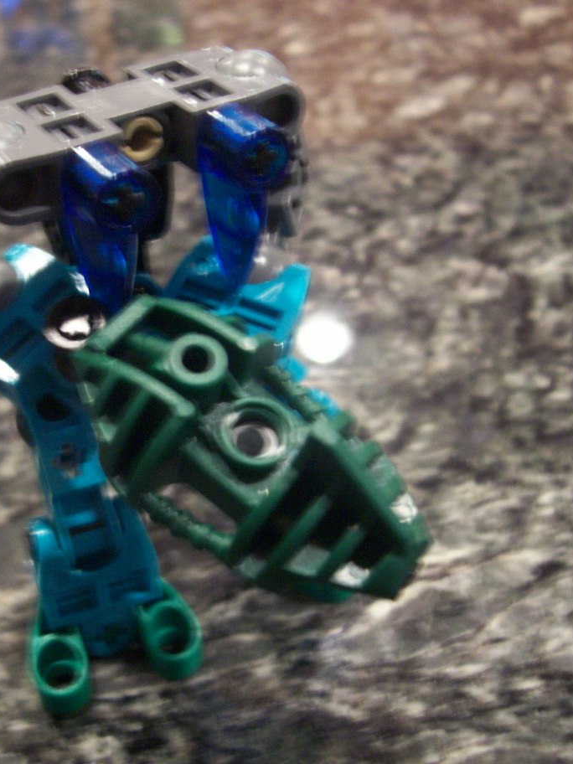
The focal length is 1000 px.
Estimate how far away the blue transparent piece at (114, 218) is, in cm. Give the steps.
Edges: (129, 158), (90, 296)
Actual size: about 1.7 cm
Size in pixels = sqrt((129 - 90)^2 + (296 - 158)^2) = 143 px
Distance = focal length * actual size / size in pixels = 1000 * 1.7 / 143 = 11.9 cm
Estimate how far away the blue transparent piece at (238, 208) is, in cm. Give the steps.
Edges: (278, 126), (227, 281)
Actual size: about 2.0 cm
Size in pixels = sqrt((278 - 227)^2 + (281 - 126)^2) = 163 px
Distance = focal length * actual size / size in pixels = 1000 * 2.0 / 163 = 12.3 cm
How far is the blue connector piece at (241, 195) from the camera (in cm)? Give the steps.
Edges: (282, 129), (230, 287)
Actual size: about 2.0 cm
Size in pixels = sqrt((282 - 230)^2 + (287 - 129)^2) = 166 px
Distance = focal length * actual size / size in pixels = 1000 * 2.0 / 166 = 12.0 cm
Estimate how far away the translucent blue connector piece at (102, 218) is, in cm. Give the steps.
Edges: (128, 157), (89, 295)
Actual size: about 1.7 cm
Size in pixels = sqrt((128 - 89)^2 + (295 - 157)^2) = 143 px
Distance = focal length * actual size / size in pixels = 1000 * 1.7 / 143 = 11.9 cm
